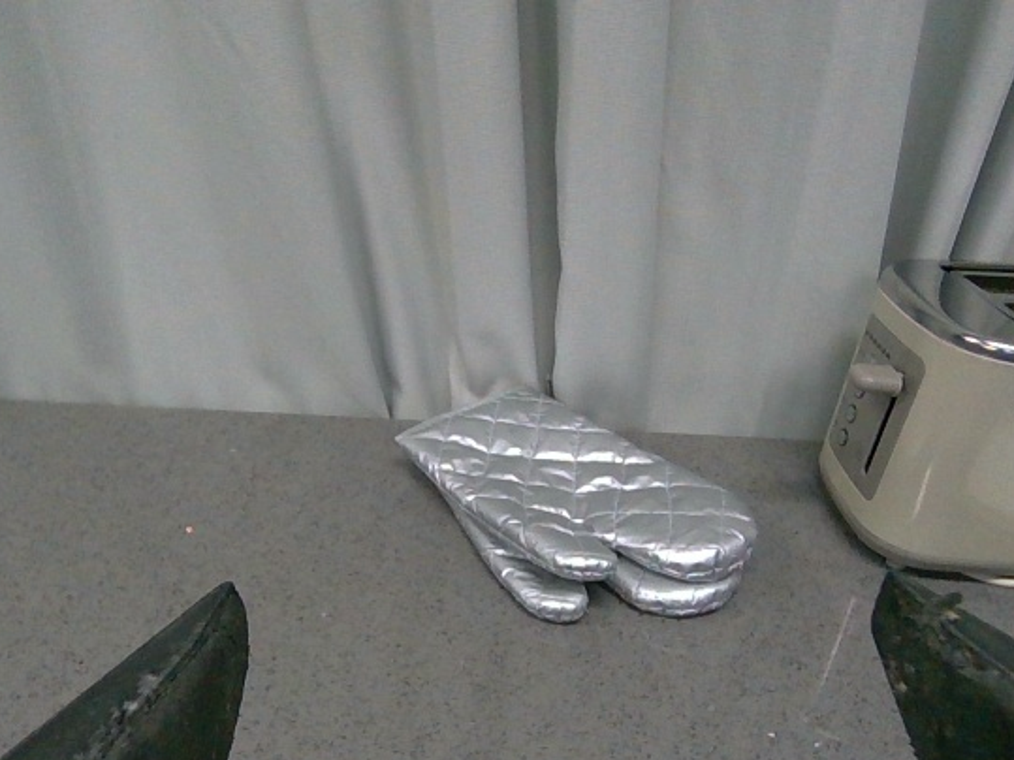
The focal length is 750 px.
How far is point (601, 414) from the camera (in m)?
0.686
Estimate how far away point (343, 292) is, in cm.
63.9
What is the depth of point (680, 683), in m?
0.448
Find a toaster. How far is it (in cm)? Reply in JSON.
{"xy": [952, 452], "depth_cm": 47.2}
